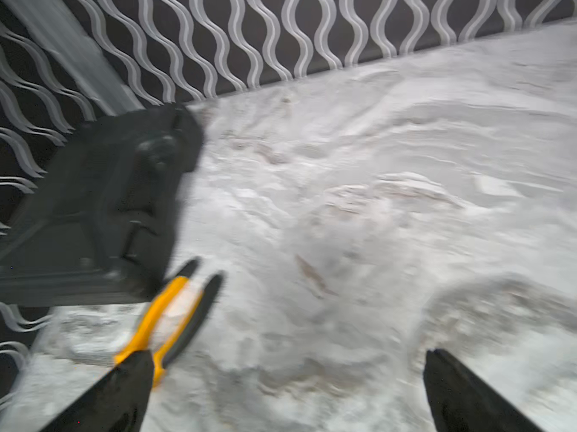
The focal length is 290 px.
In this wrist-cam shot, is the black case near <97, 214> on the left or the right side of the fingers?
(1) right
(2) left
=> (2)
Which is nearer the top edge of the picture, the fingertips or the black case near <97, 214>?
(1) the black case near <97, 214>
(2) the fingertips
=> (1)
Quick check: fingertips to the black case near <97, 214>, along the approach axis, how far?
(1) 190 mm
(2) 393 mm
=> (1)
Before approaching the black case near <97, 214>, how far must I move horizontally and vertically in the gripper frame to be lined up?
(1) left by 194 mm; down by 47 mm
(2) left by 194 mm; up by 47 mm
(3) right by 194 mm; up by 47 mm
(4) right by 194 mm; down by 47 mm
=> (1)
